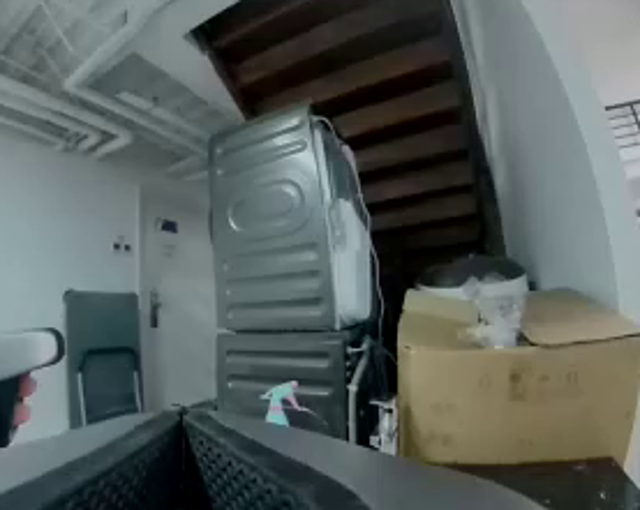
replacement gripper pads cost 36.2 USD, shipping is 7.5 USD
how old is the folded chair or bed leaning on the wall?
I can't tell its age from a photo.
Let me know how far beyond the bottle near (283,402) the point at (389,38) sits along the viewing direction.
0.84 meters
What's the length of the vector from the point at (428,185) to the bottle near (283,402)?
1.91 meters
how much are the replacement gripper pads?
The replacement gripper pads cost 36.2 USD.
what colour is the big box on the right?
The big box on the right is brown cardboard.
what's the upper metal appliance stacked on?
It's stacked on another metal appliance of the same dark grey look.
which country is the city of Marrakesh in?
Morocco
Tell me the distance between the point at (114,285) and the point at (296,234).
1.86 meters
